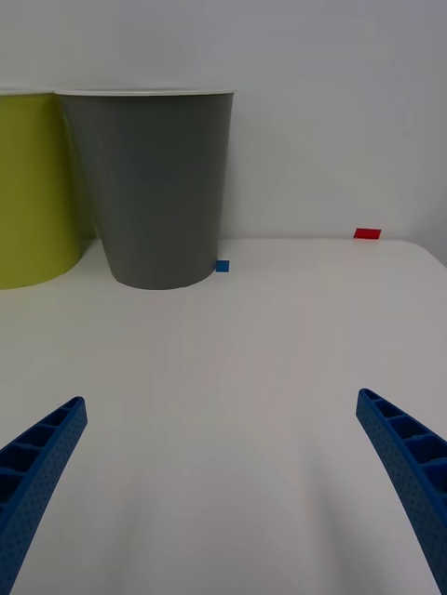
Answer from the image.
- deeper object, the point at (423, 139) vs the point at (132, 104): The point at (423, 139)
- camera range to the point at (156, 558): 20.9 cm
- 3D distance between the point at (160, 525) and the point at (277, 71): 54.3 cm
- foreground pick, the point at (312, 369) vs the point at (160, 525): The point at (160, 525)
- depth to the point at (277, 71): 49.7 cm
